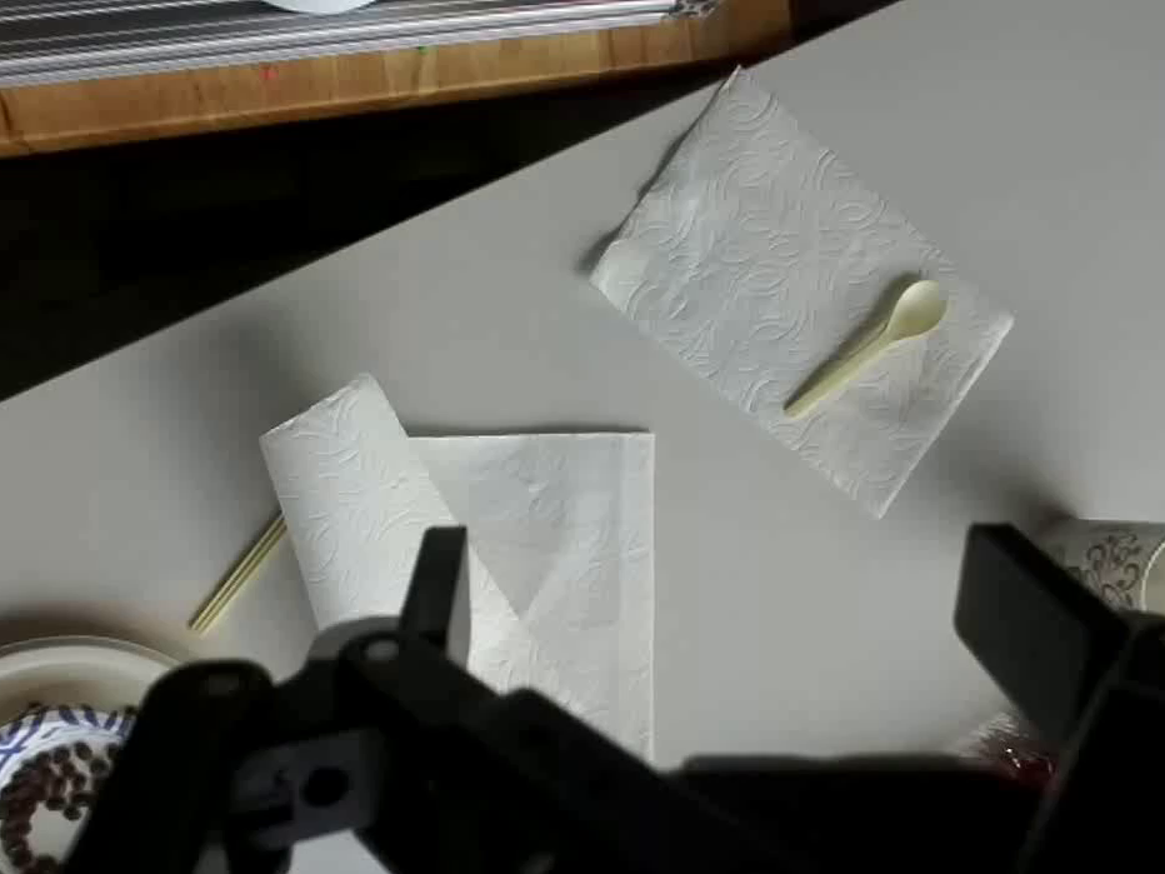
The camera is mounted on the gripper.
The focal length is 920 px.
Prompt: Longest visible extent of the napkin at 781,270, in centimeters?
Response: 27.7cm end to end.

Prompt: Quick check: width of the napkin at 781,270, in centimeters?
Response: Somewhere near 18.1cm.

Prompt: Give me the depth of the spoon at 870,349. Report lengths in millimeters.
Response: It's roughly 645mm from the lens.

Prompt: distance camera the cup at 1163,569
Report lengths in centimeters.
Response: Its depth is about 63.4cm.

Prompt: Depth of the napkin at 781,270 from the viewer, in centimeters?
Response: Estimated at 62.9cm.

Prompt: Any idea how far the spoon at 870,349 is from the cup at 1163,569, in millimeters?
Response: I get 251mm.

